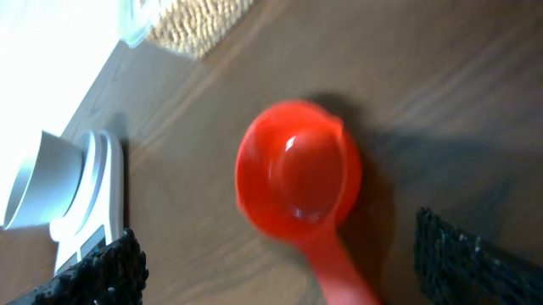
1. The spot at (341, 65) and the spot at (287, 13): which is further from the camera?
spot at (287, 13)
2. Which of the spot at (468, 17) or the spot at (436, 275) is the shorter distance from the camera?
spot at (436, 275)
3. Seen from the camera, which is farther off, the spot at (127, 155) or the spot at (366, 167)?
spot at (127, 155)
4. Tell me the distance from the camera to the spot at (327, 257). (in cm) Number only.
14
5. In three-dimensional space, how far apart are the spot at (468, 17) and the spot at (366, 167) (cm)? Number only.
8
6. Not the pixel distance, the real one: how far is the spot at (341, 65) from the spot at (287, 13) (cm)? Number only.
8
